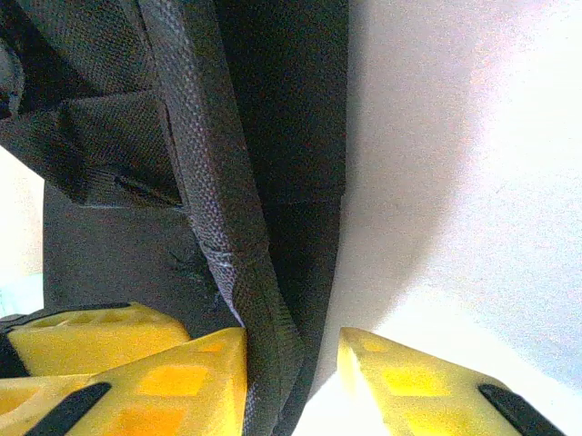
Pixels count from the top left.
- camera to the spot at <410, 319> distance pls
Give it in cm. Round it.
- Roughly 11 cm.
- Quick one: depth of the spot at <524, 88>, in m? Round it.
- That's 0.07 m.
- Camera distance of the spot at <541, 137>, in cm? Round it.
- The spot at <541, 137> sits about 7 cm away.
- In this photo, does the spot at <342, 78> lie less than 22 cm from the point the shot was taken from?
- Yes
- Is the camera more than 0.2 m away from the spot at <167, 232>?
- No
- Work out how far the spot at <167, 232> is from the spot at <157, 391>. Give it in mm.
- Approximately 103 mm.
